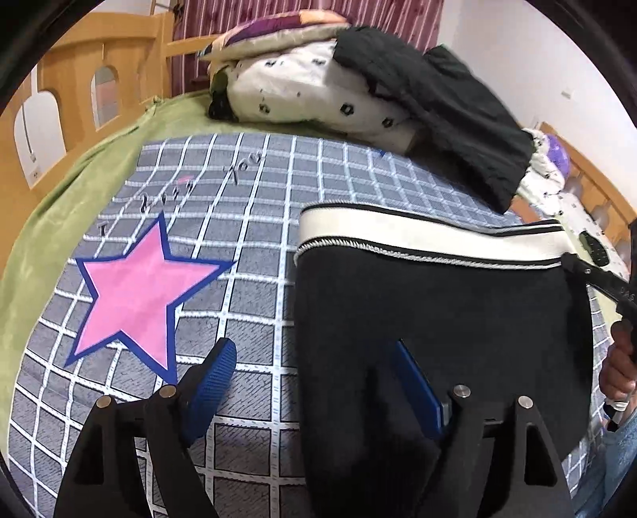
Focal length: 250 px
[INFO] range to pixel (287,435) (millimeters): 131
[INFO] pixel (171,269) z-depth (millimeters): 197
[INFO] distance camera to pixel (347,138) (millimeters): 449
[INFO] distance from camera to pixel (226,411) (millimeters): 135
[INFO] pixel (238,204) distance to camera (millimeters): 264
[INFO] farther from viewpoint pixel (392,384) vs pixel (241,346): pixel (241,346)
